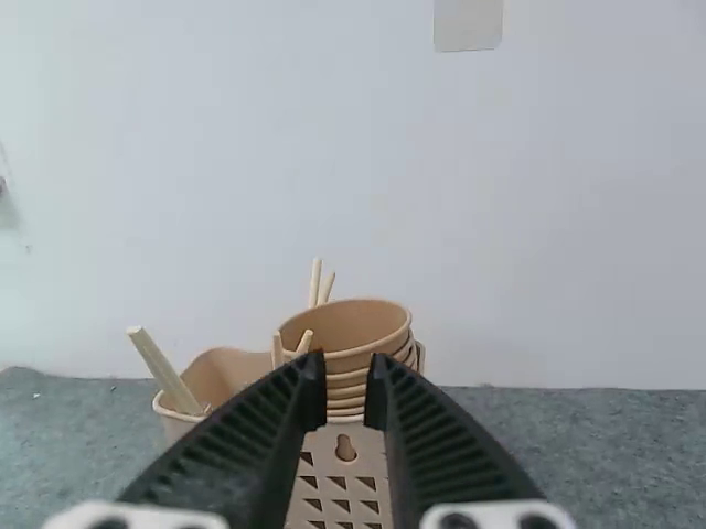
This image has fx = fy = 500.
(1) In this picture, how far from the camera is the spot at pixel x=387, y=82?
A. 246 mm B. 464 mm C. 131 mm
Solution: B.
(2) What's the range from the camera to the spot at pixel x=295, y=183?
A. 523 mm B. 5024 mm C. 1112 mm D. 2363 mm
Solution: A.
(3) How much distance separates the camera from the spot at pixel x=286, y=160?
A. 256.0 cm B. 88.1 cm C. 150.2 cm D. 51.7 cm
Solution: D.
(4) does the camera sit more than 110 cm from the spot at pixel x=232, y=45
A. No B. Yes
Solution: A.
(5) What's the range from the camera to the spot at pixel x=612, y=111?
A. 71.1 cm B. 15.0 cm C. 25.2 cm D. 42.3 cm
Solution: D.
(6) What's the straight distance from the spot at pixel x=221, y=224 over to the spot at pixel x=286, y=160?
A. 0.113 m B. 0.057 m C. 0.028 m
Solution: A.
